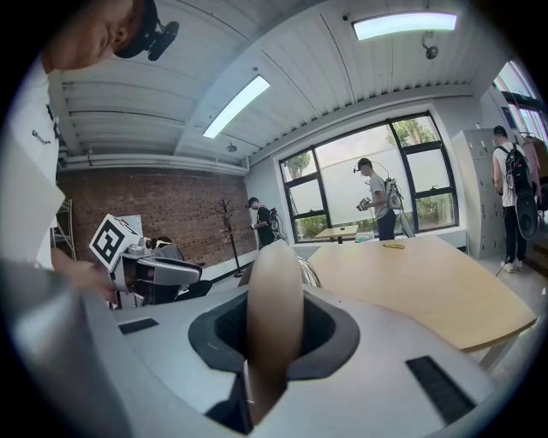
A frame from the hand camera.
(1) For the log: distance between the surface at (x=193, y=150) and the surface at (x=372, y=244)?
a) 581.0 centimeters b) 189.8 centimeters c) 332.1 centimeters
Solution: c
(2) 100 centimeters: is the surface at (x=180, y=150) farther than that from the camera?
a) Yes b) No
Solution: a
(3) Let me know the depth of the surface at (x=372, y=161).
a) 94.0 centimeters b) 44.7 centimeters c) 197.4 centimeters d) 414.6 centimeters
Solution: c
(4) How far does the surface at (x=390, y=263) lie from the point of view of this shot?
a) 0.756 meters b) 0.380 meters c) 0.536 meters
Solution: c
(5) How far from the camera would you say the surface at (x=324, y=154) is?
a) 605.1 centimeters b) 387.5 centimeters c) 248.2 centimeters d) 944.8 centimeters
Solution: c
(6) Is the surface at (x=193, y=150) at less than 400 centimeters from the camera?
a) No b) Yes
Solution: b
